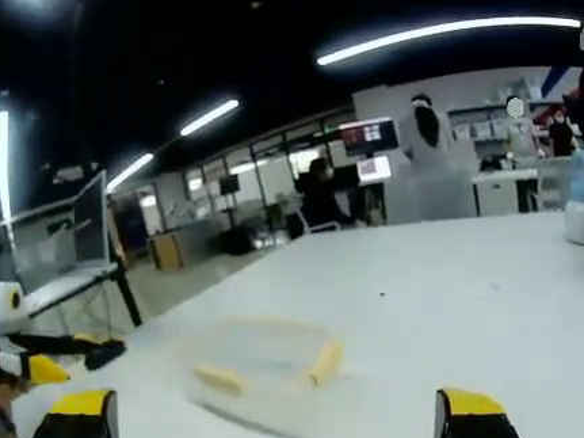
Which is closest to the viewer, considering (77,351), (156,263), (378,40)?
(77,351)

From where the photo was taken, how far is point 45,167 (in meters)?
3.292

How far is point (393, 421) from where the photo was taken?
0.204 meters

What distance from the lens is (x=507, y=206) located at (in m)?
2.160

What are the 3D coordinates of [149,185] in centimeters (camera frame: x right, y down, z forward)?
(-279.1, -74.2, 519.1)

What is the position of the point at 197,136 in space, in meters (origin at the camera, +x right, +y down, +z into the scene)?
(-1.862, -1.705, 5.399)

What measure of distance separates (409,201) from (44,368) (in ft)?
9.208

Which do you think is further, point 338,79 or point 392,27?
point 338,79

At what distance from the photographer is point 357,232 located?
1080 mm

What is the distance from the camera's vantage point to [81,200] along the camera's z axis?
0.702 metres

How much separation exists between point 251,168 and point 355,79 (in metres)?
2.667

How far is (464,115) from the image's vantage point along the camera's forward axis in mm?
4142

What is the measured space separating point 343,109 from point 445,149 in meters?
3.332

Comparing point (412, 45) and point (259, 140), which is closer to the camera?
point (412, 45)

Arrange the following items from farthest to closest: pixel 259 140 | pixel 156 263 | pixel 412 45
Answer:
pixel 259 140
pixel 156 263
pixel 412 45

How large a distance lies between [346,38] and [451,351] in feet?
13.438

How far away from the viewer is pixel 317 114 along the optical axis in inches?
203.34

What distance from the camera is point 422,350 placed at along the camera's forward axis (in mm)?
298

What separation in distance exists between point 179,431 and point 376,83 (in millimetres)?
5654

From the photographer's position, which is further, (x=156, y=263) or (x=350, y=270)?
(x=156, y=263)

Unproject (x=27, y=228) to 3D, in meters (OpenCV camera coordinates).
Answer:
(-4.556, -0.040, 3.419)

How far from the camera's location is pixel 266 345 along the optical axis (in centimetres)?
40.6

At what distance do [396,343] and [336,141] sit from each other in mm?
5160
